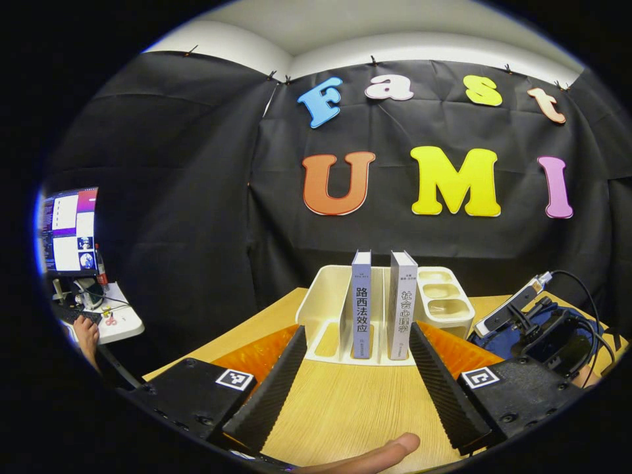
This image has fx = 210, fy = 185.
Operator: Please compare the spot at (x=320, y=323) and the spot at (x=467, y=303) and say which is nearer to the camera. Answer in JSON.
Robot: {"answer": "spot at (x=467, y=303)"}
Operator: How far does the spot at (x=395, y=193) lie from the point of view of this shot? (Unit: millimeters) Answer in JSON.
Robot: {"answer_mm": 716}
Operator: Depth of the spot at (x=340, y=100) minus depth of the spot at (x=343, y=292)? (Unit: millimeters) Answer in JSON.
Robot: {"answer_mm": 276}
